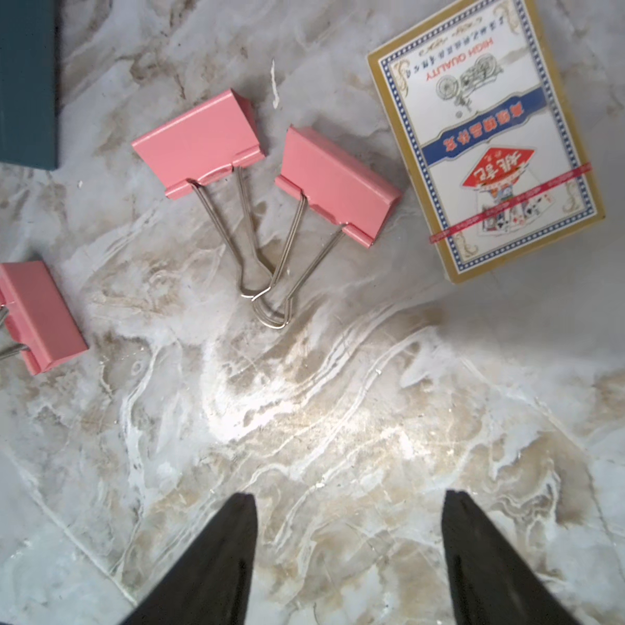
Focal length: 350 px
Camera distance of the pink binder clip near <33, 313>? Give it in metres. Number only.
Answer:
0.173
Left or right of the claw is the pink binder clip near <33, 313>?
Answer:
left
in gripper frame, up/down to the pink binder clip near <33, 313>? Give it in metres.
Answer:
up 0.009
